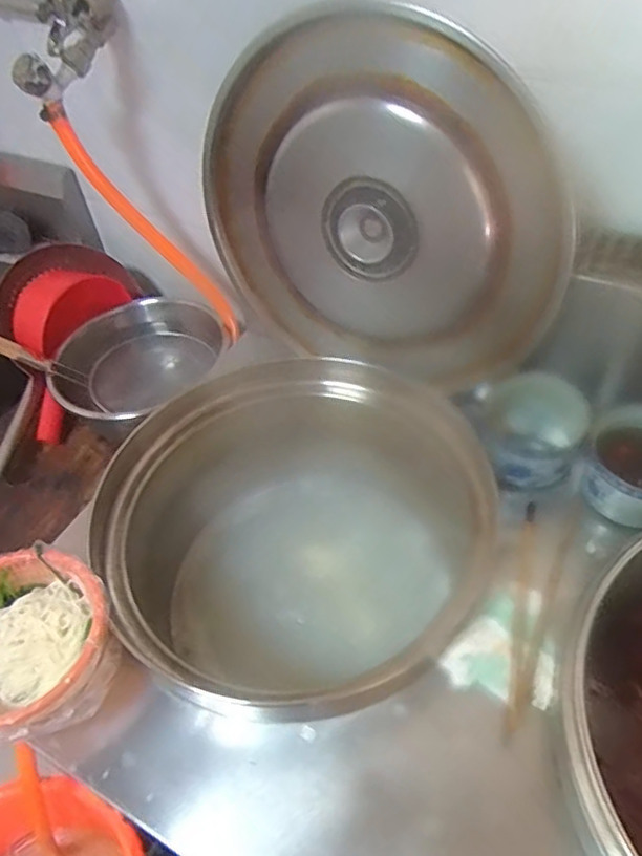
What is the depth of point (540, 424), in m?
0.723
